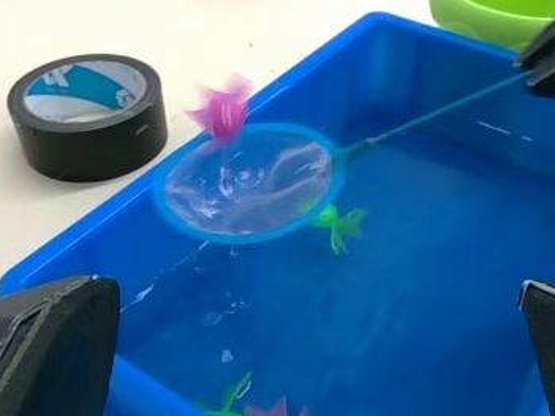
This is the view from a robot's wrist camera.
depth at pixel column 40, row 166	37.4 cm
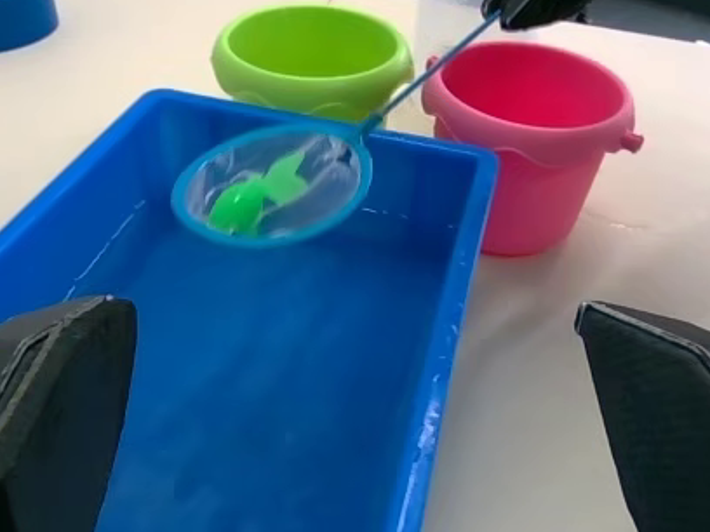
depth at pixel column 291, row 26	43.9 cm
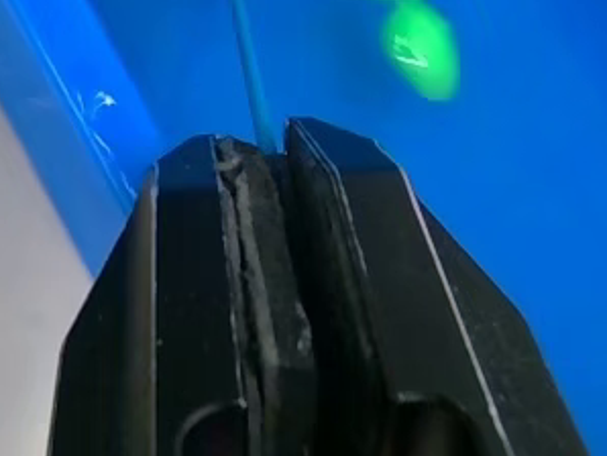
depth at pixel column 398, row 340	6.2 cm
